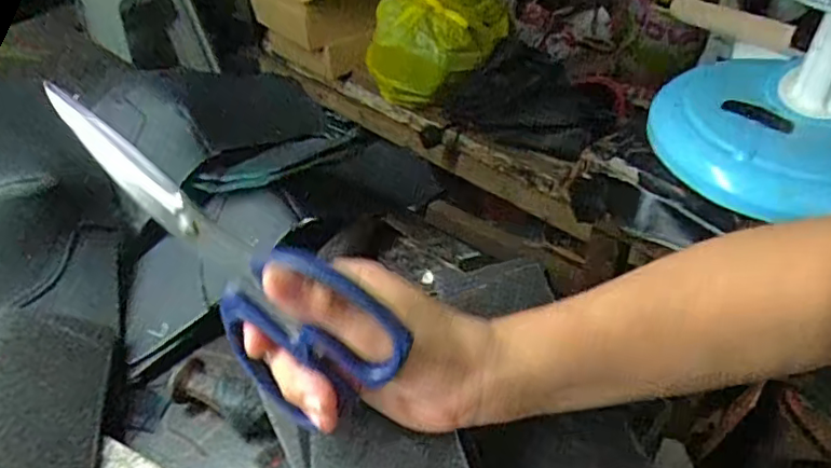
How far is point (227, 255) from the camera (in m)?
0.271
